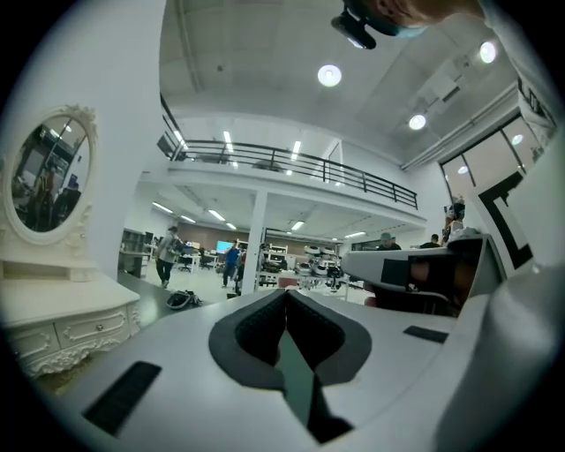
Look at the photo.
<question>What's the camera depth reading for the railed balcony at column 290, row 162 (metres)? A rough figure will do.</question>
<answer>3.3 m</answer>
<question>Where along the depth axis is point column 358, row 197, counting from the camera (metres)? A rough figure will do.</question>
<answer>3.0 m</answer>
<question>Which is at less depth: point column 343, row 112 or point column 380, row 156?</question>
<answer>Point column 343, row 112</answer>
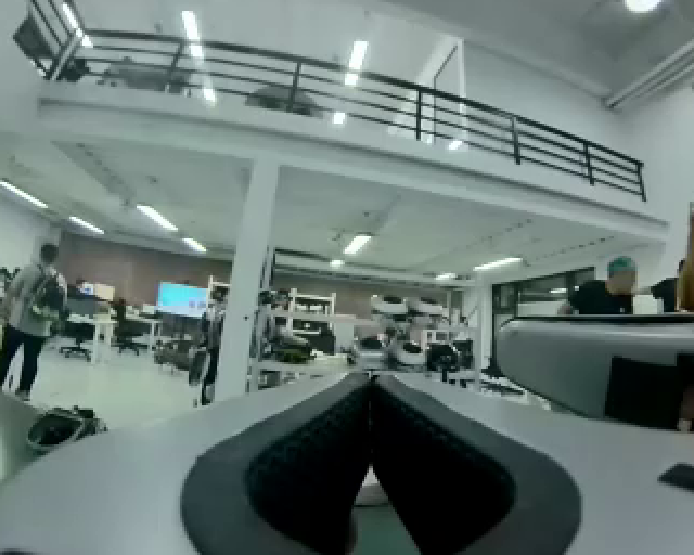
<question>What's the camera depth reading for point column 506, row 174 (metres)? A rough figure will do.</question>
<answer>3.1 m</answer>
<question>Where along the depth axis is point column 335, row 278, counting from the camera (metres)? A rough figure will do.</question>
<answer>5.8 m</answer>
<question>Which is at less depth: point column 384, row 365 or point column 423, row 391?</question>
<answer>Point column 423, row 391</answer>
